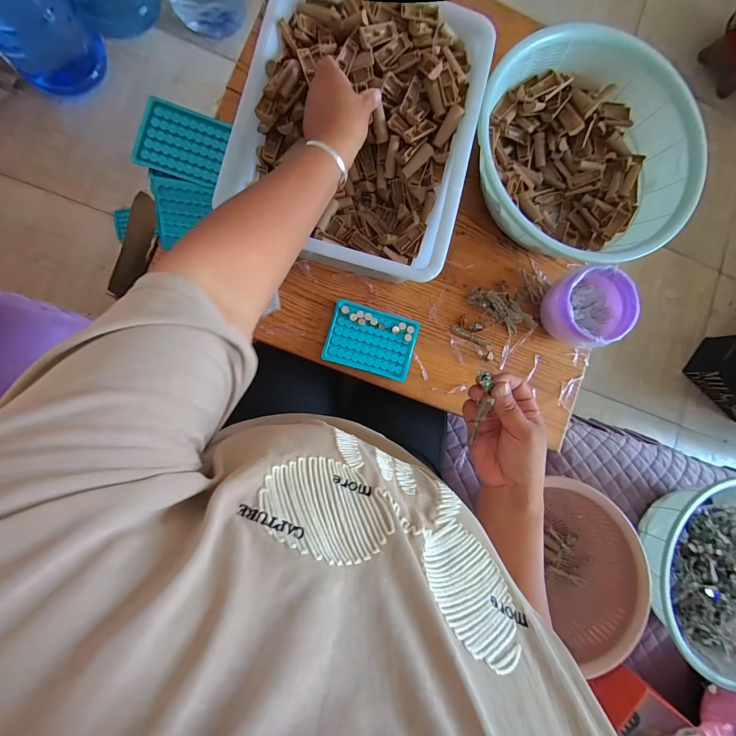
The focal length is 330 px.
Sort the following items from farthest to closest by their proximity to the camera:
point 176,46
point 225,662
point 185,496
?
point 176,46, point 185,496, point 225,662

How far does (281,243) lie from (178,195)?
0.264 m

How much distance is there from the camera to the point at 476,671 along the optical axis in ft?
0.579

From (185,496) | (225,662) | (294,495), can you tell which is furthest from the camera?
(294,495)

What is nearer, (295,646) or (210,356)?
(295,646)

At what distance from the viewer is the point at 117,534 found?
132 millimetres

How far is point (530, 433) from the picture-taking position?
0.324m

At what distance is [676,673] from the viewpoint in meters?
0.575

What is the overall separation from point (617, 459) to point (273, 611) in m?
0.744

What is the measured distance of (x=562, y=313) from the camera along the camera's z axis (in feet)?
1.546

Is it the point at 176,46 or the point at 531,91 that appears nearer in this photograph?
the point at 531,91

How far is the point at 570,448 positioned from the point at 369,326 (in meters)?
0.485

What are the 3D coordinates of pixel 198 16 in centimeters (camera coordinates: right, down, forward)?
(-50.0, -103.9, 96.6)

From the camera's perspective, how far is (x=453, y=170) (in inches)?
16.81

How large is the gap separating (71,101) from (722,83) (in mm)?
2099

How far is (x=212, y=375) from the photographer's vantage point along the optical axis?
218mm

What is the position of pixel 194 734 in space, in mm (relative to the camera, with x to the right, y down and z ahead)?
(-57, 120, 107)

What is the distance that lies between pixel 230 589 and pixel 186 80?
1451mm

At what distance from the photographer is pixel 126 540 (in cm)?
13.4

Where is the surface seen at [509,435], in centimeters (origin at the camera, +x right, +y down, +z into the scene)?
(14.5, 6.9, 33.5)

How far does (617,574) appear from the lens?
55.7 centimetres

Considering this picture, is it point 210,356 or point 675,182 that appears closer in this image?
point 210,356

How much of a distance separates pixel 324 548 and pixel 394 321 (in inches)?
14.50
